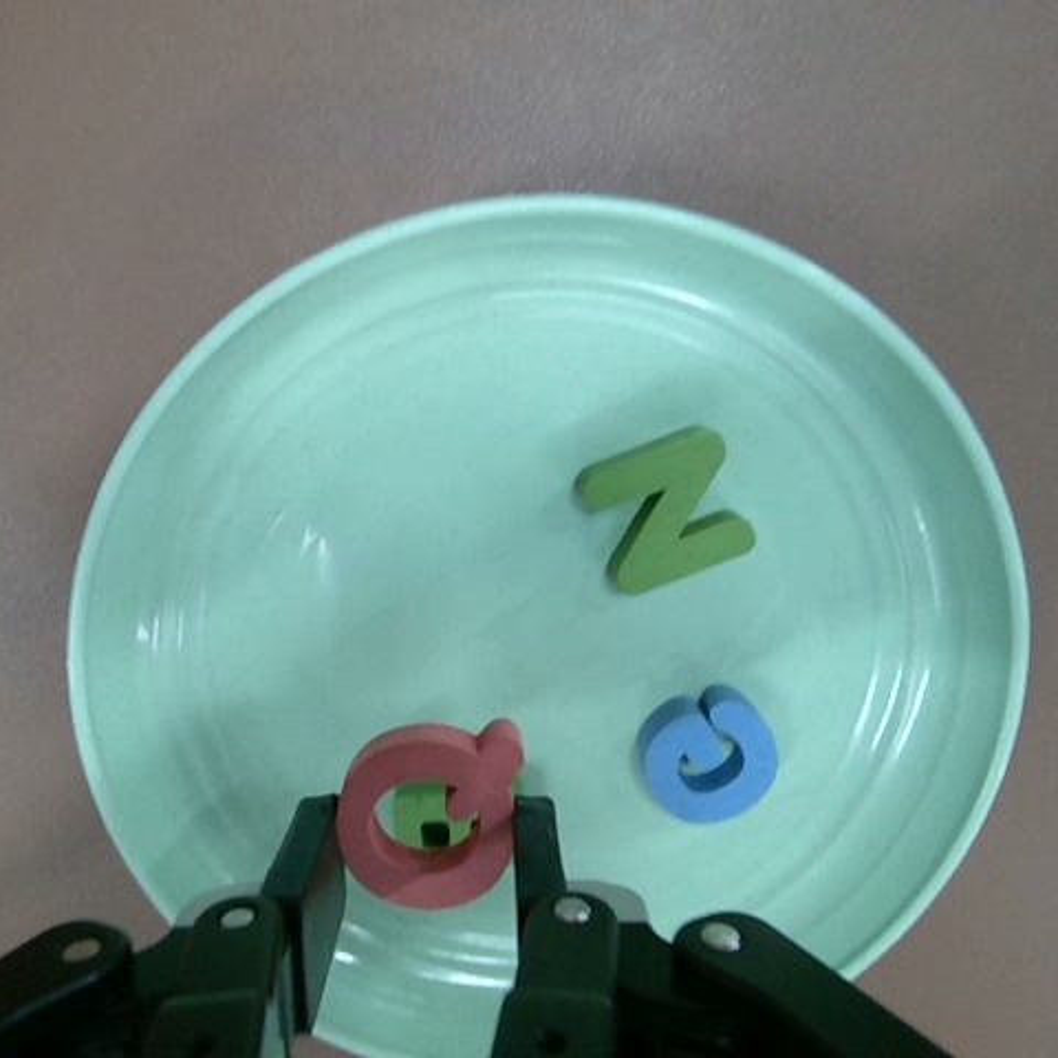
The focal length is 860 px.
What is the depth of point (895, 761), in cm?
19.6
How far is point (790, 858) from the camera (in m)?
0.21
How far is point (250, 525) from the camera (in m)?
0.19
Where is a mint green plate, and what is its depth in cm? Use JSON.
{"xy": [340, 541], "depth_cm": 19.1}
